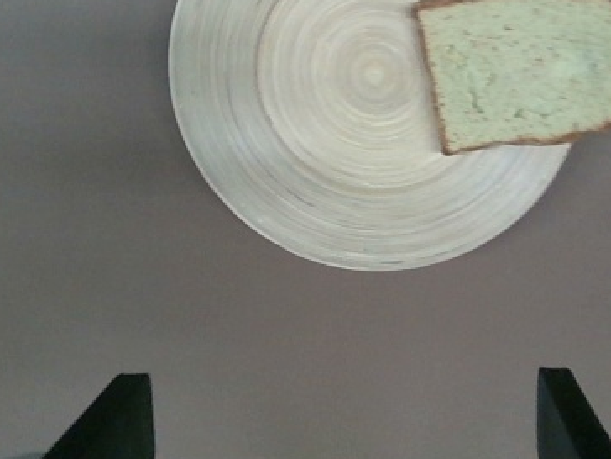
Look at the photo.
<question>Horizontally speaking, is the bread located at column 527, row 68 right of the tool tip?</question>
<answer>yes</answer>
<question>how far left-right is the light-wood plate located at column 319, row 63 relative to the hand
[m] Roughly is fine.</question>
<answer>0.04 to the left</answer>
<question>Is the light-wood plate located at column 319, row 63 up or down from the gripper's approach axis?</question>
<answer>up</answer>
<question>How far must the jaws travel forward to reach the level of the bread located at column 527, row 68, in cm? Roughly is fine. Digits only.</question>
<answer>29</answer>
